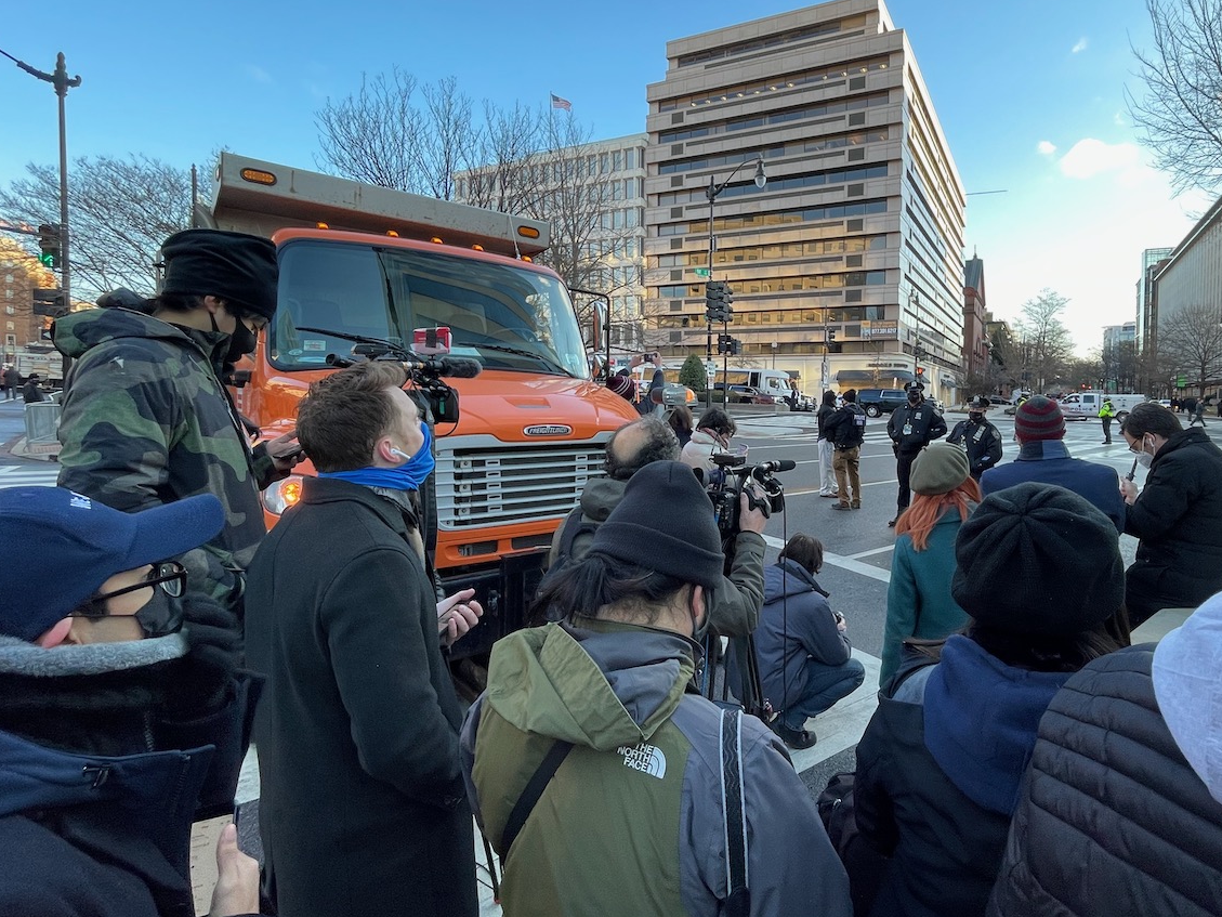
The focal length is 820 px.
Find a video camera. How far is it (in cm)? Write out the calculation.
Pixel: (414, 369)
Edge pixels: (297, 327), (457, 396)
Span in pixels = sqrt((457 - 297)^2 + (396 - 327)^2) = 174 px
Real span ≈ 44.7 cm
Depth = focal length * real span / span in pixels = 820 * 44.7 / 174 = 210.7 cm
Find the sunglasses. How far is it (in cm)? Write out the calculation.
Pixel: (155, 578)
Edge pixels: (76, 613), (187, 574)
Span in pixels = sqrt((187 - 76)^2 + (613 - 574)^2) = 118 px
Real span ≈ 14.4 cm
Depth = focal length * real span / span in pixels = 820 * 14.4 / 118 = 100.1 cm
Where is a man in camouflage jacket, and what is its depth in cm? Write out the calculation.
Pixel: (174, 398)
Edge pixels: (181, 233), (191, 590)
Span in pixels = sqrt((191 - 181)^2 + (590 - 233)^2) = 357 px
Real span ≈ 73.5 cm
Depth = focal length * real span / span in pixels = 820 * 73.5 / 357 = 168.8 cm
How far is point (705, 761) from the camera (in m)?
1.053
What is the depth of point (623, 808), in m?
1.034
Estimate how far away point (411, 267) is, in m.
2.902
